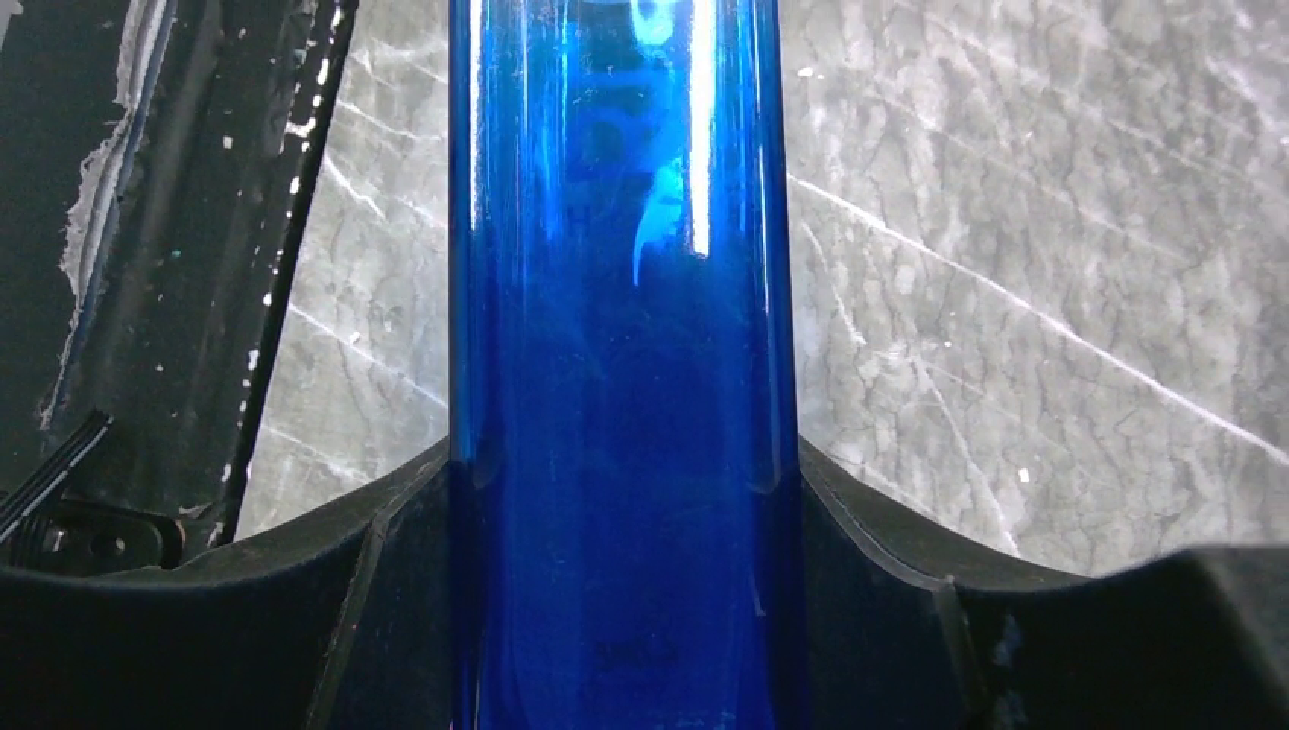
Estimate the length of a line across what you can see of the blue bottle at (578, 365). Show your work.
True span: about 5.9 cm
Edge pixels: (452, 368), (792, 362)
Apparent span = sqrt((792 - 452)^2 + (368 - 362)^2) = 340 px
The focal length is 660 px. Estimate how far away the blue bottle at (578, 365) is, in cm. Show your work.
Depth = focal length * true span / apparent span = 660 * 5.9 / 340 = 11.5 cm
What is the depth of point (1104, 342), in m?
0.216
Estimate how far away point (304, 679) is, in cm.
7.1
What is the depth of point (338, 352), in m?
0.221
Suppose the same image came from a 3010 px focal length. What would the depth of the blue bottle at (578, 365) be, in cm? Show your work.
Depth = focal length * true span / apparent span = 3010 * 5.9 / 340 = 52.2 cm
